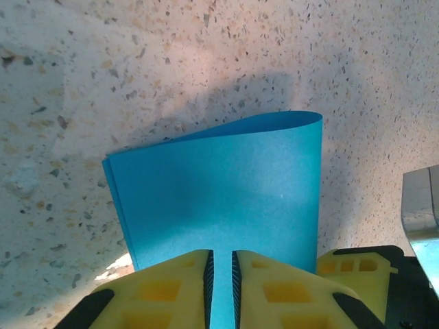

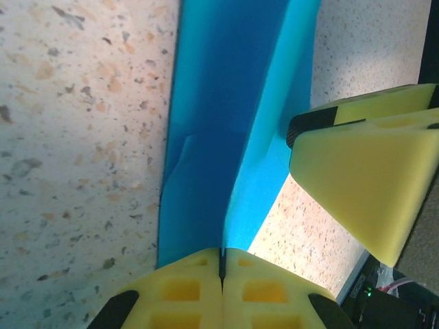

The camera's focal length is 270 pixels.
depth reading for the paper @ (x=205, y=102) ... 9.4 centimeters
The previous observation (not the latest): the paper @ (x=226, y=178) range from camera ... 9.2 centimeters
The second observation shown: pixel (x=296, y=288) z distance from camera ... 6.4 centimeters
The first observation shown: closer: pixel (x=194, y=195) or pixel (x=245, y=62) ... Pixel (x=194, y=195)
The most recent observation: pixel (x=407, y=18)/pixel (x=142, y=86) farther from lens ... Pixel (x=407, y=18)
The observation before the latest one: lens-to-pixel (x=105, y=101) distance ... 8.2 centimeters
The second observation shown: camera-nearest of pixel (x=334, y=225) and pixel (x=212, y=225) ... Pixel (x=212, y=225)
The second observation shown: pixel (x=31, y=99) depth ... 5.8 centimeters
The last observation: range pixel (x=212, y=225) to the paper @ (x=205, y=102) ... 4.5 centimeters
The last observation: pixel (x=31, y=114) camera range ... 5.9 centimeters
